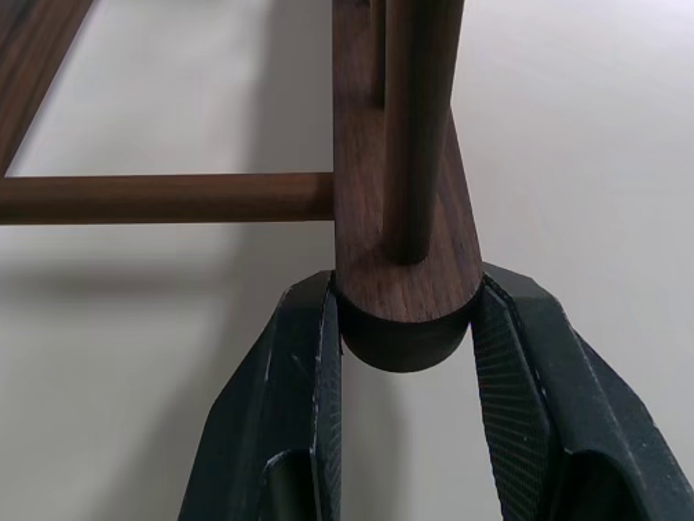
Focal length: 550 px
What distance separates the surface at [441, 26] from the camera?
6.0 cm

The surface at [149, 156] and the surface at [523, 379]: distance?
12.9 cm

From the camera, how far is the surface at [523, 379]?
6.8 cm

What's the camera's distance to the surface at [159, 437]?
11.3 cm

Work out how far the surface at [149, 156] is from the camera's viewpoint.
15.8 cm

How far from the camera would you say the surface at [8, 4] is?
16.1 cm

Camera-to-surface at [39, 106] range?
17.2 cm

Let me know the depth of the surface at [525, 379].
6.8 cm

